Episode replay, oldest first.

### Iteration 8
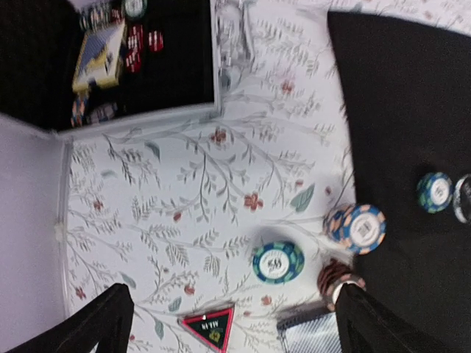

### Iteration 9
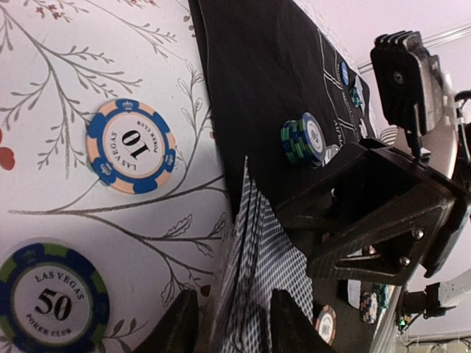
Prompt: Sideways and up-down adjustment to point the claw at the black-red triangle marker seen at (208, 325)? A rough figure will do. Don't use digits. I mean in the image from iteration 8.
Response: left: twenty-seven millimetres, then down: one hundred fifty-nine millimetres

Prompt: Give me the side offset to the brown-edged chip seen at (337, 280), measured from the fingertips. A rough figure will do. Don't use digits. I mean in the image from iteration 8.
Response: right: ninety-three millimetres

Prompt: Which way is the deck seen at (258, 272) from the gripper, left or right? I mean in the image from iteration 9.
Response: right

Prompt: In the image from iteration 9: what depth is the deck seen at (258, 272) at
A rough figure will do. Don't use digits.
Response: one hundred sixteen millimetres

